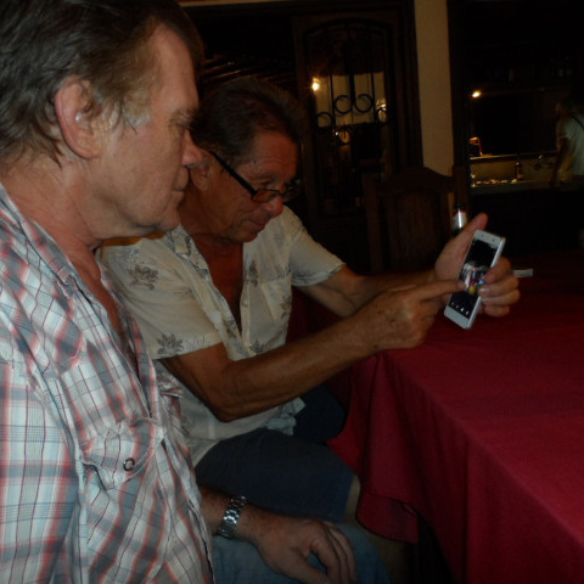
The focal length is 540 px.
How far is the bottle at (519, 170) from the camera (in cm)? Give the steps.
Edge pixels: (518, 157), (519, 181)
Physical size: about 21.8 cm
Size in pixels = sqrt((519 - 518)^2 + (181 - 157)^2) = 24 px
Distance = focal length * physical size / size in pixels = 540 * 21.8 / 24 = 490.5 cm
